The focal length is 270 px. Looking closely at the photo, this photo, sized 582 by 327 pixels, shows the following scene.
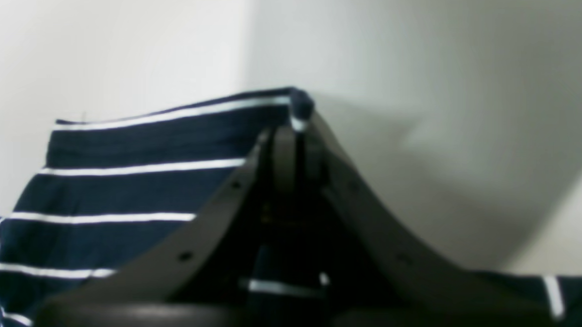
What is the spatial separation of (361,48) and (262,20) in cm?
5.0

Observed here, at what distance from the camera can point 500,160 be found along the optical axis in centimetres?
9.5

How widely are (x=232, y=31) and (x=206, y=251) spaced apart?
4.50 inches

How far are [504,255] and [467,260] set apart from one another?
0.012m

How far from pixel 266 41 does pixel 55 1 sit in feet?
0.544

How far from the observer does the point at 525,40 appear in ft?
0.311

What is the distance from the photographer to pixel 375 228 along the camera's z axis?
6.6cm

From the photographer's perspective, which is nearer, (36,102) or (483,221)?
(483,221)

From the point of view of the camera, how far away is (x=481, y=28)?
3.93 inches

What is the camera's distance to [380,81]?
0.111 m

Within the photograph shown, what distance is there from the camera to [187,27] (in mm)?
145

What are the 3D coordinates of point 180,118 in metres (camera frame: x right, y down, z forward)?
(-0.056, -0.023, 0.140)

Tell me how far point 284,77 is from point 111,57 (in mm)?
112

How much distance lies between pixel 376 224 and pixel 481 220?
0.055 m

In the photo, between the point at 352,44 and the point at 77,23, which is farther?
the point at 77,23

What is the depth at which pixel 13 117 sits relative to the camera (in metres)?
0.190

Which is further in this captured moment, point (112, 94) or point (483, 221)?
point (112, 94)

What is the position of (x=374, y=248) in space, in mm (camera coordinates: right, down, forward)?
(18, 19, 60)

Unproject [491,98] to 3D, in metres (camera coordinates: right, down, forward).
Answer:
(0.072, -0.023, 0.097)

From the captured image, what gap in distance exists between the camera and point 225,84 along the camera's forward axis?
0.136 metres

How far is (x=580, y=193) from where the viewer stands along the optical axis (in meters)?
0.087
